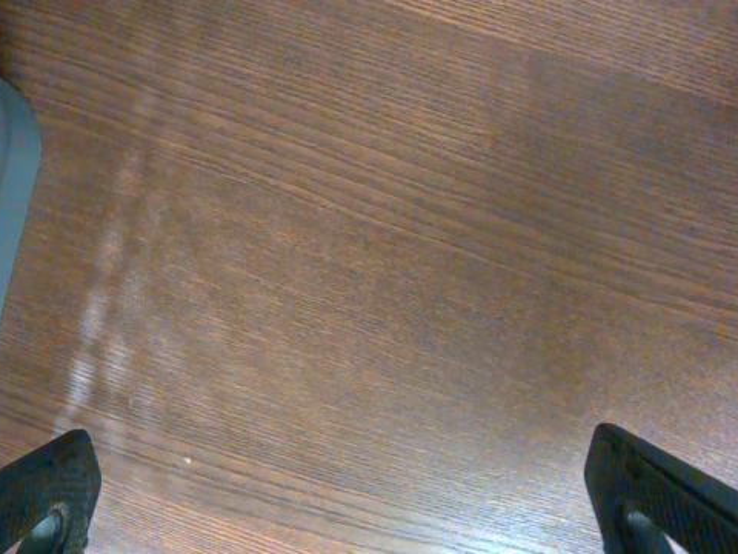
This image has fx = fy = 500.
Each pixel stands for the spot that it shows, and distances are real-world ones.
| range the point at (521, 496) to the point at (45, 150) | 31.3 centimetres |
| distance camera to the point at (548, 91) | 25.1 centimetres |
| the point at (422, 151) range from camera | 25.4 centimetres |
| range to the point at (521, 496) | 26.3 centimetres |
